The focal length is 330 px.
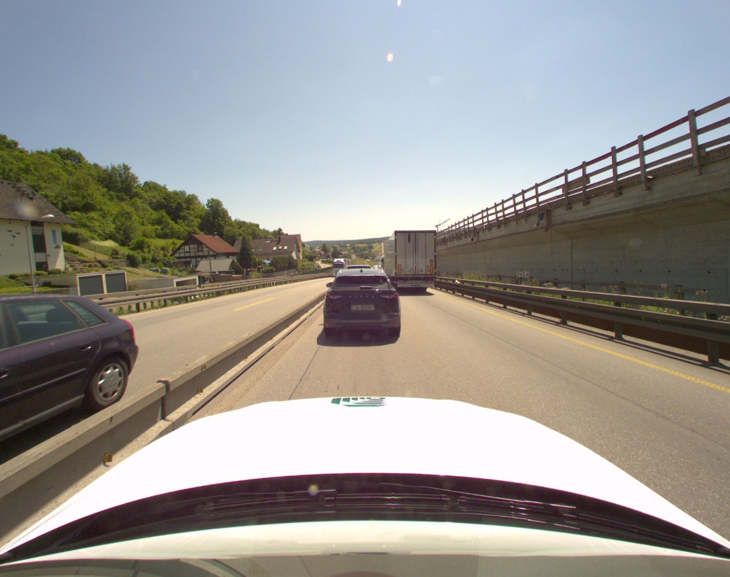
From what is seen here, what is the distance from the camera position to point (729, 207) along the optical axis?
29.1 feet

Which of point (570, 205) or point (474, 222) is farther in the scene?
point (474, 222)

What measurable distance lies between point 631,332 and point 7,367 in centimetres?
1105

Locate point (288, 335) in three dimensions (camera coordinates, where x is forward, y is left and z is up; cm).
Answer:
(804, 187, -111)

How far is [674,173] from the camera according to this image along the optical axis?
966cm

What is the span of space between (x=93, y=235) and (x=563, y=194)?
73.0 m

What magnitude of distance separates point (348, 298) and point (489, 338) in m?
3.26

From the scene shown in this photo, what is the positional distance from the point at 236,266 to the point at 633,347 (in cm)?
6444

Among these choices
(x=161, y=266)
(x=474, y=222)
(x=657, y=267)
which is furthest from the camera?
(x=161, y=266)

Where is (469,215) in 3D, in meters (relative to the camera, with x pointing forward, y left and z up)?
(27.69, -8.57, 5.98)

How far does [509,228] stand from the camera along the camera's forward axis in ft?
66.7

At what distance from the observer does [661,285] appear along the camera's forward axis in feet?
32.3

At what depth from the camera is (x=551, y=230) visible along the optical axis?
642 inches

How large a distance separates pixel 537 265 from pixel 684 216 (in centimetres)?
930

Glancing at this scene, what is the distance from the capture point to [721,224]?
9573mm

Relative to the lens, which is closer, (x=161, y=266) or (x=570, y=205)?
(x=570, y=205)

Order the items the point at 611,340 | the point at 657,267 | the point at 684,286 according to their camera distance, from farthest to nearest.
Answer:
1. the point at 657,267
2. the point at 684,286
3. the point at 611,340

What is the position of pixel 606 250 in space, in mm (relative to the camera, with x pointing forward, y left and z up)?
(13955, -9866, 1575)

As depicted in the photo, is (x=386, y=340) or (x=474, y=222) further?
(x=474, y=222)

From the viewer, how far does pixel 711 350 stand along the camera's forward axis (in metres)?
6.53

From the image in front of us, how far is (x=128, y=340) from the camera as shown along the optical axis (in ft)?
13.4

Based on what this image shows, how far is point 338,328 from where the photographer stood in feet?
23.9

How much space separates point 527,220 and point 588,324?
935 cm
